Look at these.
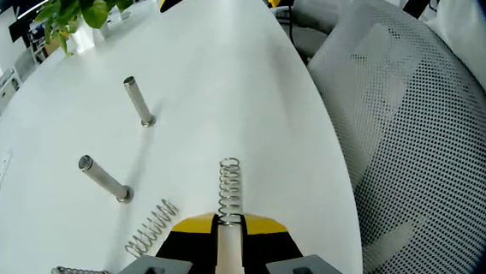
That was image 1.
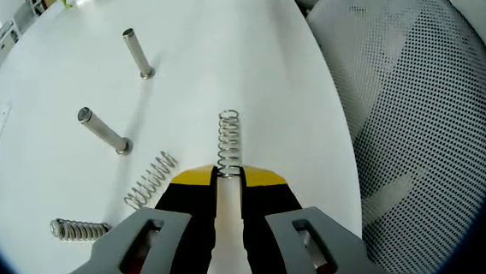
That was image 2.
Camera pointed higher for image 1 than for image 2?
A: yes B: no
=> A
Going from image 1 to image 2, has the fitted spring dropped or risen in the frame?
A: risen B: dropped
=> A
